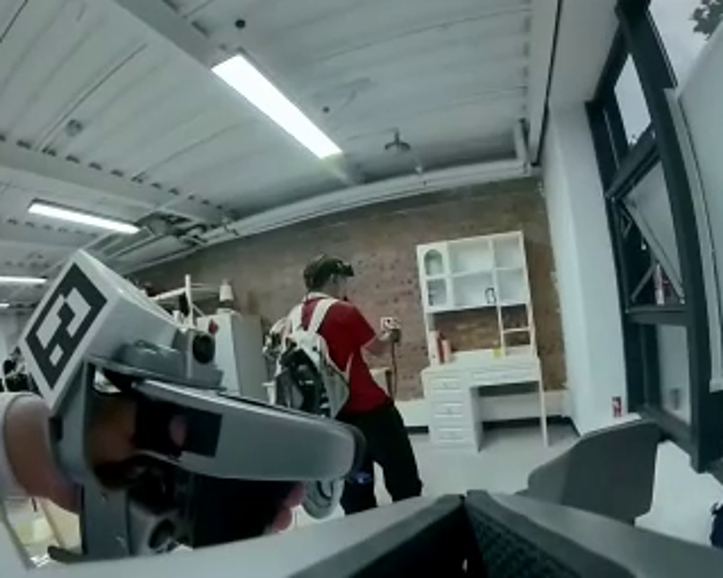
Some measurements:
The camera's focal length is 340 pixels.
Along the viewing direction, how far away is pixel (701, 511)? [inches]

Approx. 25.1 inches.

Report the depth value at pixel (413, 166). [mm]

Approx. 3677 millimeters.

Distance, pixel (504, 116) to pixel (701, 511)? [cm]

Approx. 313.2 centimeters.

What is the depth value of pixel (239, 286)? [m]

Approx. 4.534 meters.

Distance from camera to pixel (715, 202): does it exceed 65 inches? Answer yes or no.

No.

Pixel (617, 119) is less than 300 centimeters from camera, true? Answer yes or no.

Yes.

